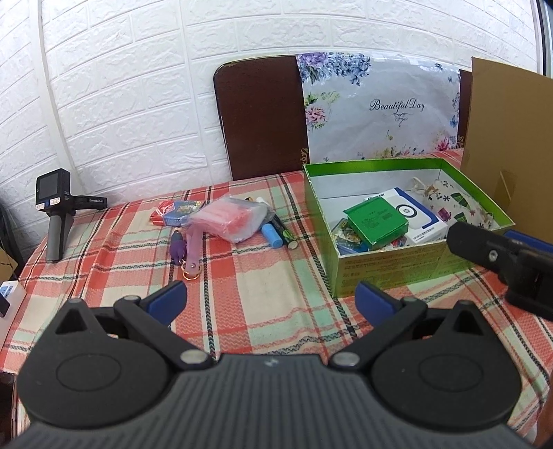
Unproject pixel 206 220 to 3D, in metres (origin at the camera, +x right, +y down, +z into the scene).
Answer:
(-0.091, -0.004, 0.368)

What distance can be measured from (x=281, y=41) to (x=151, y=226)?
0.433 m

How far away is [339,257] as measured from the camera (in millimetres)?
236

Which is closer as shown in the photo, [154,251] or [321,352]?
[321,352]

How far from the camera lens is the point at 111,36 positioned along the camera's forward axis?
33.7cm

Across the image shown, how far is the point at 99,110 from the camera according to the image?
417 mm

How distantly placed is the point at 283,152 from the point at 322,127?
9.9 centimetres

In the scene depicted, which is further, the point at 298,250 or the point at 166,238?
the point at 166,238

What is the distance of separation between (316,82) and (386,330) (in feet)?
1.640

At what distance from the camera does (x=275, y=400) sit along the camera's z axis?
45 mm

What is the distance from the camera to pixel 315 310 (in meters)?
0.265

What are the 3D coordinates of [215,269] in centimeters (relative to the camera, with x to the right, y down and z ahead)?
(-7.2, 6.2, 33.4)

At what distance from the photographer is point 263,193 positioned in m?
0.481

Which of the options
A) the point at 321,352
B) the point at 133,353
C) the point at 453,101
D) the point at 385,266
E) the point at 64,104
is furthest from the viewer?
the point at 453,101

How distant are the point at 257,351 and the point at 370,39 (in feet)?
2.021

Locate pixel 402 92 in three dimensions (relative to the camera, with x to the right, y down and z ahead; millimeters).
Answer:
(308, -305, 489)

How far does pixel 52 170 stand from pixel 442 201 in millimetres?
800

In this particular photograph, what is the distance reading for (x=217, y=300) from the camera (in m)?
0.292

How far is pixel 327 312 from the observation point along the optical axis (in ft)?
0.858

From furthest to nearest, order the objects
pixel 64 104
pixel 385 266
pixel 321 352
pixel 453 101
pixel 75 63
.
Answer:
pixel 453 101
pixel 64 104
pixel 75 63
pixel 385 266
pixel 321 352

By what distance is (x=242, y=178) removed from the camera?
554 mm

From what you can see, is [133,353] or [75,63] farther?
[75,63]

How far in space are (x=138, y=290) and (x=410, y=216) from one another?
38.6 centimetres
